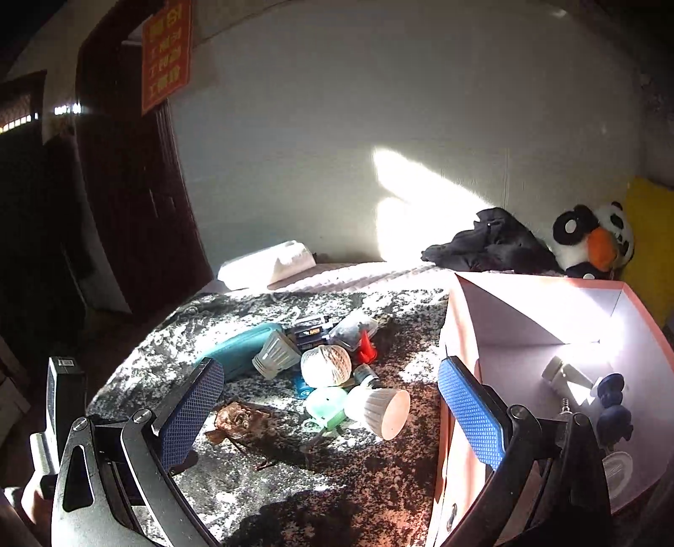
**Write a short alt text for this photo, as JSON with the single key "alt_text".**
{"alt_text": "Two gripper jaws with blue pads in front of a pile of small objects on a patterned cloth, next to an open box in a sunlit room"}

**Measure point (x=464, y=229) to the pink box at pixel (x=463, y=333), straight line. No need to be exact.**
About 47 cm

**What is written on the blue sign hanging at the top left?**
The sign hanging at the top left is red, not blue, and its yellow characters are too unclear to read with confidence.

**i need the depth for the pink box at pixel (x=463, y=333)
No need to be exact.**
About 23 cm

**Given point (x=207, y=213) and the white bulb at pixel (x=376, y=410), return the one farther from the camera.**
Point (x=207, y=213)

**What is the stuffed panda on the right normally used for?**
It is a soft toy for playing with, cuddling or decoration.

